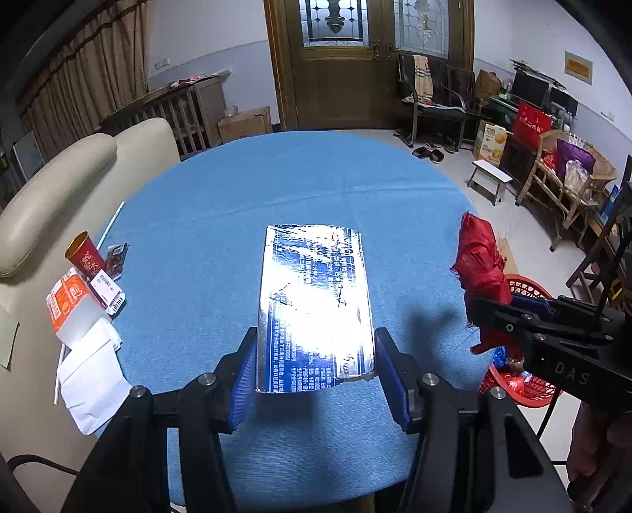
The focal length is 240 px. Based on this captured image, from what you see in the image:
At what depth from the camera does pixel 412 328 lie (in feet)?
0.800

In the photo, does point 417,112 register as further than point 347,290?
Yes

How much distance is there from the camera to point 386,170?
468 mm

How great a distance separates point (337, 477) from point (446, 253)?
308 mm

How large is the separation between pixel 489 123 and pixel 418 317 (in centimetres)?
248.6

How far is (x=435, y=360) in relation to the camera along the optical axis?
21.7cm

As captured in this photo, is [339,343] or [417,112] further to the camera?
[417,112]

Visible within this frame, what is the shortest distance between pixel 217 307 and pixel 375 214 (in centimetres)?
27.1

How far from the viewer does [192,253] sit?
34.7 centimetres

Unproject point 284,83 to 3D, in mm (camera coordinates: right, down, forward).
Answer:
(-314, -1951, 1930)

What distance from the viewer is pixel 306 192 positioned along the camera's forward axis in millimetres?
426

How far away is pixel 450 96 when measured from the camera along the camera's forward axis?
5.923 ft

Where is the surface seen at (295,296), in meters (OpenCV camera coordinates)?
(-0.009, 0.012, 0.117)

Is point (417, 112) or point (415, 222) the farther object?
point (417, 112)

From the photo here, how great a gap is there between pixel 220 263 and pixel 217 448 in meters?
0.306

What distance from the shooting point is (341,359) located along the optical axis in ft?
0.342

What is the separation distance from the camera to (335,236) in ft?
0.449

